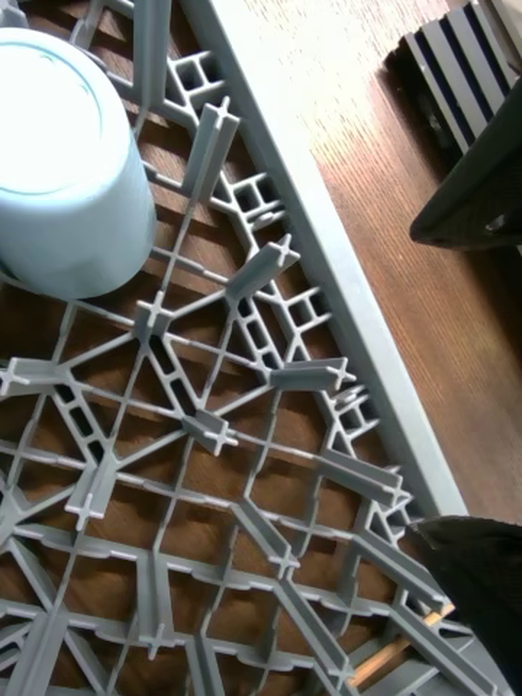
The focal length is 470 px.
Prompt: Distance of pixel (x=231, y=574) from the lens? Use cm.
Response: 24.3

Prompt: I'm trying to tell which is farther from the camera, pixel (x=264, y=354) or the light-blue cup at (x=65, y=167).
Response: pixel (x=264, y=354)

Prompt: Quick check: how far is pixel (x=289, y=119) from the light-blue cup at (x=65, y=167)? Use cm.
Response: 14.5

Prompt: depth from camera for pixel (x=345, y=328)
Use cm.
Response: 26.2

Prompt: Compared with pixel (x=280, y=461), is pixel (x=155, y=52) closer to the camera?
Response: Yes

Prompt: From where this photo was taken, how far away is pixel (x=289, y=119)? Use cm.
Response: 25.3

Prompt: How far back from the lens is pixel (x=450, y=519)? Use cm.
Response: 9.3

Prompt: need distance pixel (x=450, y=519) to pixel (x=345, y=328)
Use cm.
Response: 17.5

